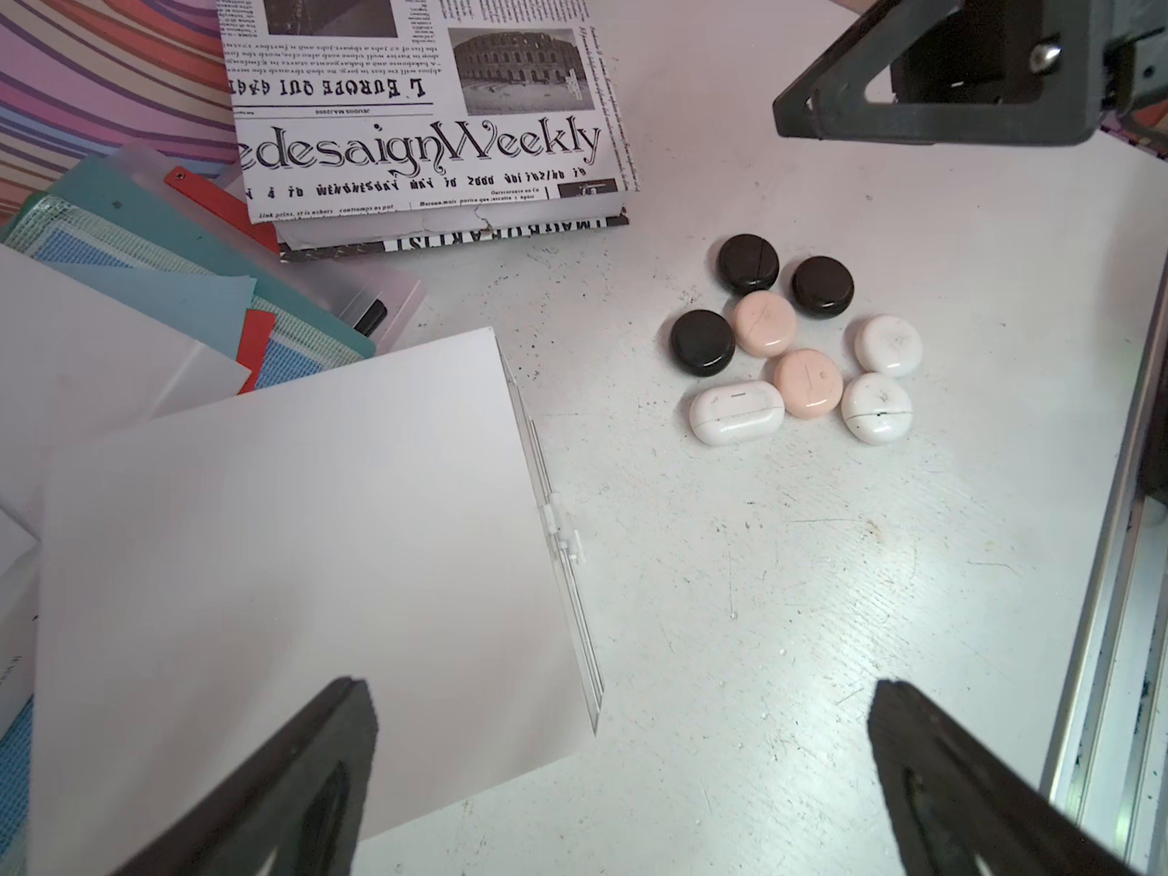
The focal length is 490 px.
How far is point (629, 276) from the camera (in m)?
0.394
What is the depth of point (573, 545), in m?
0.322
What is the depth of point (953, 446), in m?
0.363
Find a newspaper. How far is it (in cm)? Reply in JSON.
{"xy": [405, 105], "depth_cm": 33.5}
